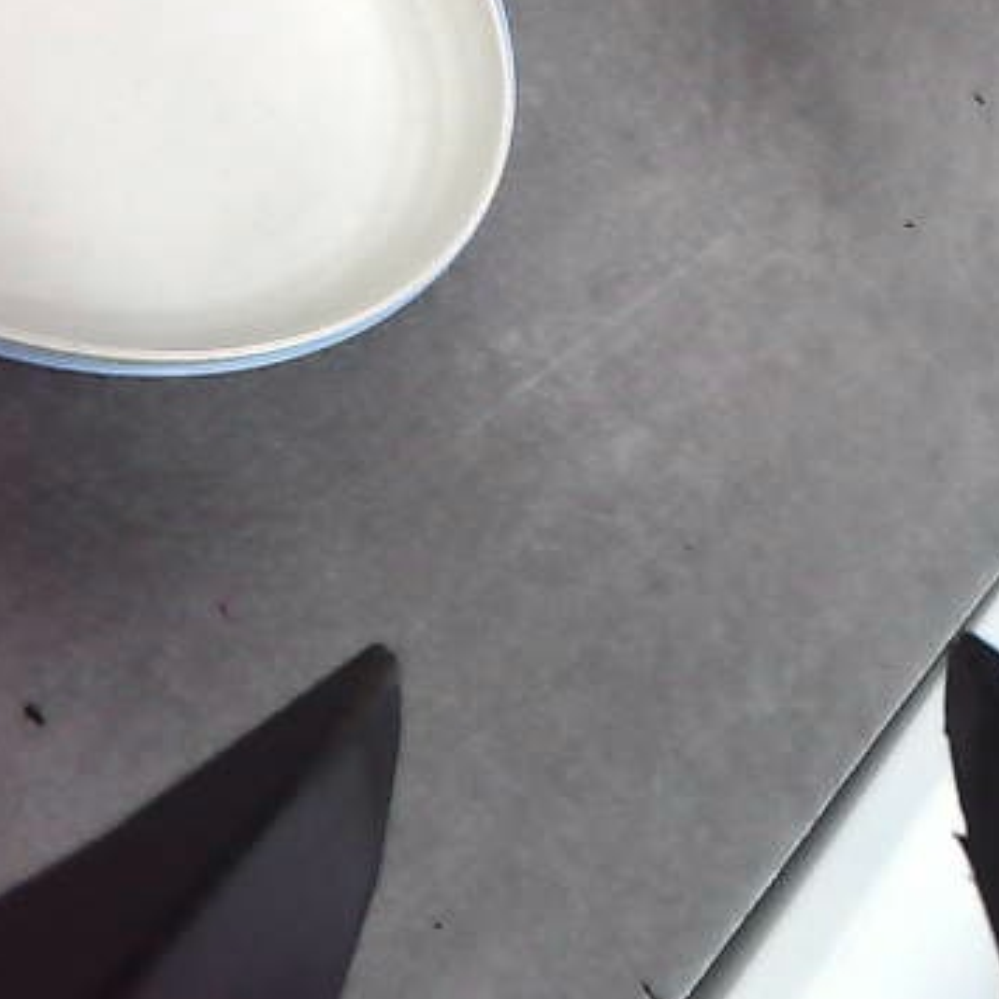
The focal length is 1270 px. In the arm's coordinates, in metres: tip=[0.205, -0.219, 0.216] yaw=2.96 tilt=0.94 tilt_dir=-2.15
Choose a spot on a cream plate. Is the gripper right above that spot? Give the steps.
Cream plate: pixel (99, 18)
Where the gripper would land: (258, 884)
Offset right in the picture ~ -0.072 m
Offset up in the picture ~ 0.190 m
Picture right, in the arm's axes = (cos(yaw), sin(yaw)) = (cos(2.96), sin(2.96)) = (-0.984, 0.181)
Picture up, in the arm's axes = (-sin(yaw), cos(yaw)) = (-0.181, -0.984)
Move = offset right * picture right + offset up * picture up = -0.072 * (-0.984, 0.181) + 0.190 * (-0.181, -0.984) = (0.036, -0.200) m
Target = tip + move = (0.205, -0.219) + (0.036, -0.200) = (0.241, -0.419) m
Length of the move = sqrt(0.036**2 + (-0.200)**2) = 0.203 m
Lined up (within 0.02 m)? 0.203 >= 0.02, so no
